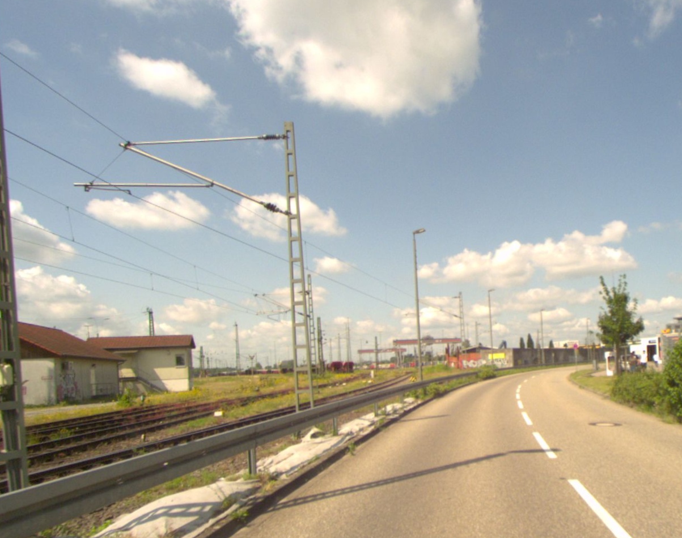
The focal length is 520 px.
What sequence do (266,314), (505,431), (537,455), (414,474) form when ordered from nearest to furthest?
(414,474), (537,455), (505,431), (266,314)

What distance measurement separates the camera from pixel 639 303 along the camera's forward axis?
2626 cm

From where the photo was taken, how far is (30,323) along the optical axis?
48118mm

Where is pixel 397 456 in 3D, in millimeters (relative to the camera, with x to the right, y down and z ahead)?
(1027, 3345, 8901)

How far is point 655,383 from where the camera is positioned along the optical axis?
40.3 feet

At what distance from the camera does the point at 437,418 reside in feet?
47.8

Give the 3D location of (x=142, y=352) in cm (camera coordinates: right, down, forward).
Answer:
(-2001, 914, 5916)

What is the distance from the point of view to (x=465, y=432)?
1154 centimetres

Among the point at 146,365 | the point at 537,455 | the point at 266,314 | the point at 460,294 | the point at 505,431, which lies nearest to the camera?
the point at 537,455

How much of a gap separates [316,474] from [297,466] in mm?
1037

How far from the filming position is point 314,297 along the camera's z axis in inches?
1519

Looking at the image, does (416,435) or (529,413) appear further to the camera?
(529,413)

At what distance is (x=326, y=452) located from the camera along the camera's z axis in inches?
371

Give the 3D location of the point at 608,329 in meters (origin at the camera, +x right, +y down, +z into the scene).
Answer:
(17.74, 3.68, 31.40)

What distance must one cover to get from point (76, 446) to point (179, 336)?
45599mm

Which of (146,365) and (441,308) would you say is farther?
(146,365)

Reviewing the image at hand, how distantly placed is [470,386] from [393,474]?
26408 mm

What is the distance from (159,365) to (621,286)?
4805 centimetres

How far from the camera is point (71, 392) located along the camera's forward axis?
41707 millimetres

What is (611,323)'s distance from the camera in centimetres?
2677

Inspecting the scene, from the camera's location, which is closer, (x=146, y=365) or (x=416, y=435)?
(x=416, y=435)

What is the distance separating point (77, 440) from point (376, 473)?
40.9ft

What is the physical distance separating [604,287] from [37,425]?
1099 inches
